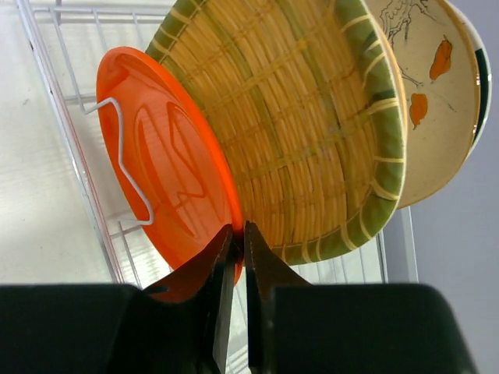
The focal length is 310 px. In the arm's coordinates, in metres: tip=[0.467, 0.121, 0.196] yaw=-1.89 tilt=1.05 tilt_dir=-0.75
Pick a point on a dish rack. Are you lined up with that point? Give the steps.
Dish rack: at (70, 35)
Where the gripper would land, going straight down: (178, 221)
Error right in the image: about -0.059 m
Error up in the image: about 0.147 m
Image right, in the arm's axes = (cos(yaw), sin(yaw)) = (cos(-1.89), sin(-1.89)) = (-0.314, -0.949)
Image up, in the arm's axes = (-sin(yaw), cos(yaw)) = (0.949, -0.314)
Move = error right * image right + error up * image up = -0.059 * (-0.314, -0.949) + 0.147 * (0.949, -0.314) = (0.158, 0.010) m
Goal = tip + move = (0.467, 0.121) + (0.158, 0.010) = (0.625, 0.131) m
Distance to move = sqrt(0.158^2 + 0.010^2) = 0.158 m
Lined up (within 0.02 m)? 0.158 >= 0.02, so no
